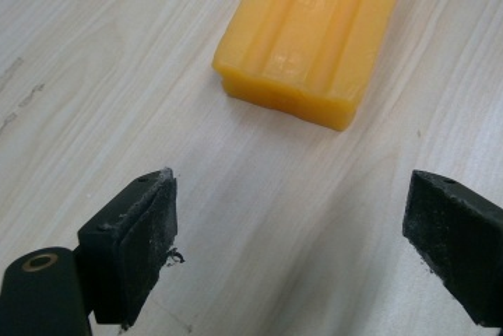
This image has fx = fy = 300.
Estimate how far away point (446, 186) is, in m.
0.082
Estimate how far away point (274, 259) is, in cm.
14.2
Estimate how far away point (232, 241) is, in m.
0.146
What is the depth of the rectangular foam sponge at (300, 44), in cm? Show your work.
Physical span: about 7.0 cm
Edges: (230, 22), (372, 67)
Span in pixels = sqrt((372 - 230)^2 + (67 - 22)^2) = 149 px
Distance from the camera = focal length * physical span / span in pixels = 300 * 7.0 / 149 = 14.1 cm
